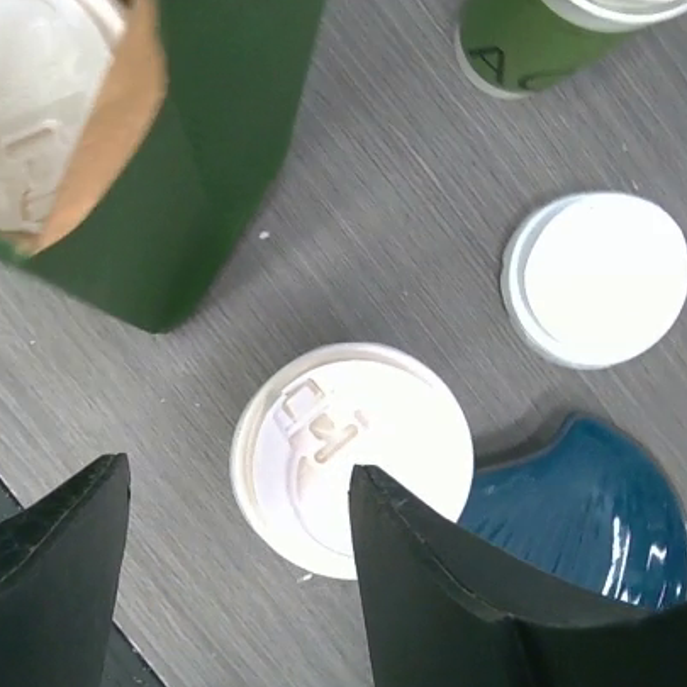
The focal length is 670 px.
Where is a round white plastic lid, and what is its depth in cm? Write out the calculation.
Location: (368, 406)
Endpoints: (246, 516), (452, 396)
Size in pixels = sqrt((452 - 246)**2 + (516 - 396)**2) = 238 px
True size ~ 8.8 cm
Distance = focal length * true size / size in pixels = 670 * 8.8 / 238 = 24.8 cm
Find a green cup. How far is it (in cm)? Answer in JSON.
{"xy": [523, 39], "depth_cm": 28.9}
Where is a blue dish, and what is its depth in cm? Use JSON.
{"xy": [587, 508], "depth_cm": 35.6}
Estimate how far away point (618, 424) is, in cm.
36.7
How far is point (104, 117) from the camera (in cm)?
10.1
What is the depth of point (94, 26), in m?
0.203
